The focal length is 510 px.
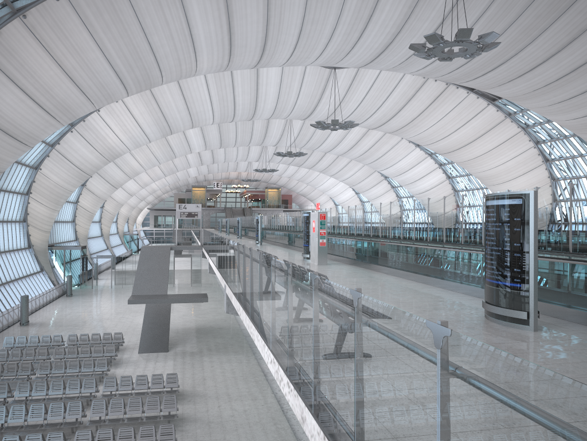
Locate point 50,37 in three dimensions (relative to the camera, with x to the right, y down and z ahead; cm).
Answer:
(-1097, -823, 2293)

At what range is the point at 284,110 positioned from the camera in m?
48.0

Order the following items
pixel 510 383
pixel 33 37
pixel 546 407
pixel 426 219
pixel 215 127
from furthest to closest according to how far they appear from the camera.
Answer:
pixel 215 127
pixel 33 37
pixel 426 219
pixel 510 383
pixel 546 407

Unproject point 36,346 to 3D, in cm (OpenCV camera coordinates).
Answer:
(-1266, 620, 2504)

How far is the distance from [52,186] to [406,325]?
45.8m

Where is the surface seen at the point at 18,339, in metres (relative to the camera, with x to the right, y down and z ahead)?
(-13.42, 5.79, 24.76)

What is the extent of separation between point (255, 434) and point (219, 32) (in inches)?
786

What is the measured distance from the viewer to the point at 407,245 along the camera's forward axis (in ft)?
43.4

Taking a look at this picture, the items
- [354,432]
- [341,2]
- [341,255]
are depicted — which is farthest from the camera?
[341,2]

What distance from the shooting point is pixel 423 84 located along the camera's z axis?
44460 millimetres

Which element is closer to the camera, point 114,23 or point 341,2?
point 114,23

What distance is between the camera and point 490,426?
158cm

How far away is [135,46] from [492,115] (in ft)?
111

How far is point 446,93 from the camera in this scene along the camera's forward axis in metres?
45.3

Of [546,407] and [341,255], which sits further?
[341,255]

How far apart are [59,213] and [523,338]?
54.6 meters

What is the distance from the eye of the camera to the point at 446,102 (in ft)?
152

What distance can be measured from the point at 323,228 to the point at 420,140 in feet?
128

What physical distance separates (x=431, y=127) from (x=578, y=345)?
151 feet

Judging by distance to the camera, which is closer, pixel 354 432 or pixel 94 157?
pixel 354 432

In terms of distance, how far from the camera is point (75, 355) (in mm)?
22496

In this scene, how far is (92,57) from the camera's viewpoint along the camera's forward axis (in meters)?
24.8

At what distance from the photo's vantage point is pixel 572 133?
4368cm
